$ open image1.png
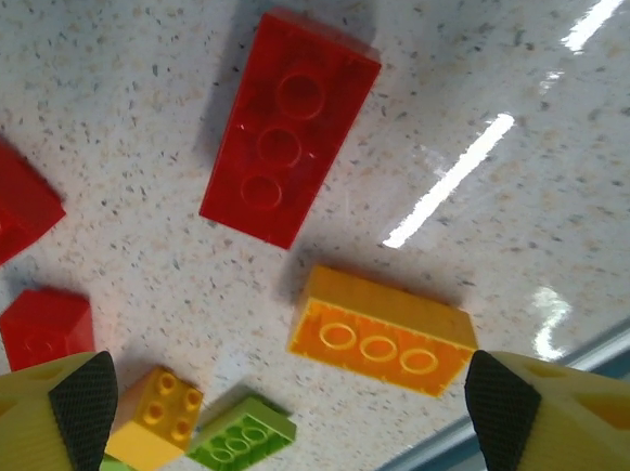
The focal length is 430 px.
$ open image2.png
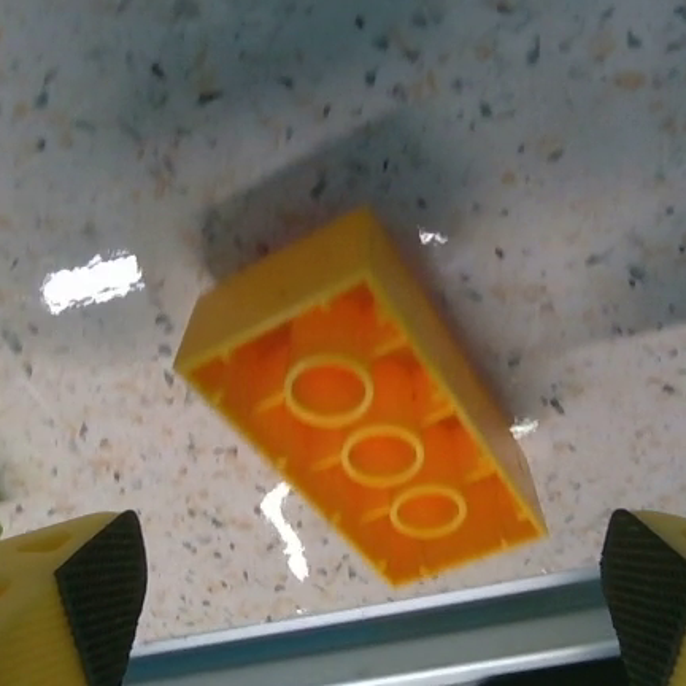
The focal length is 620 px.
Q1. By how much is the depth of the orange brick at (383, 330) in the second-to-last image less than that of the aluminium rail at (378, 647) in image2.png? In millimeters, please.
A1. 38 millimeters

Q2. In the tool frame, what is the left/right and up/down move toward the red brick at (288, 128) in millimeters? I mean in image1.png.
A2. left 0 millimeters, then up 42 millimeters

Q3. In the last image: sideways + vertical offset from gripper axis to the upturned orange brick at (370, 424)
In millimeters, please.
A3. left 0 millimeters, then up 15 millimeters

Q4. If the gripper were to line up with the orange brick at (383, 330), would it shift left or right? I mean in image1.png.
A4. right

